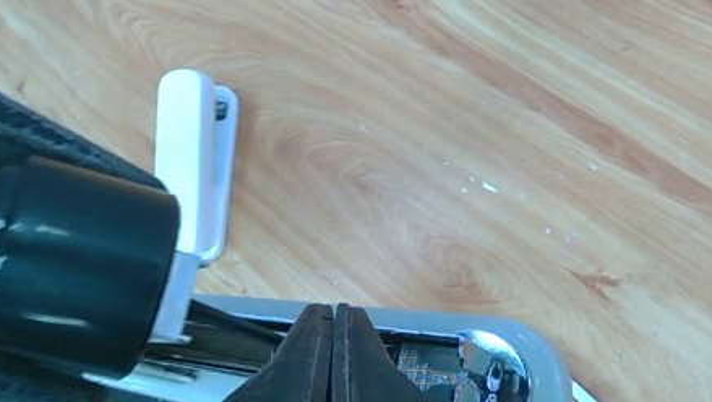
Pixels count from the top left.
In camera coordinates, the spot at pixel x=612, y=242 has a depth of 0.359 m.
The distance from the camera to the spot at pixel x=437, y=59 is 0.401 m.
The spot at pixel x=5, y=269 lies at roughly 0.082 m from the camera.
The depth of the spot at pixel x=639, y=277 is 0.352 m.
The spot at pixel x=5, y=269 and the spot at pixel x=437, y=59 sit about 0.343 m from each other.
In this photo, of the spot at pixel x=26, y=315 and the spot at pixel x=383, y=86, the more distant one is the spot at pixel x=383, y=86.
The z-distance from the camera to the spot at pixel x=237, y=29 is 0.439 m.
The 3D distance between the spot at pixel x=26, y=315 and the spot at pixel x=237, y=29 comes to 0.377 m.
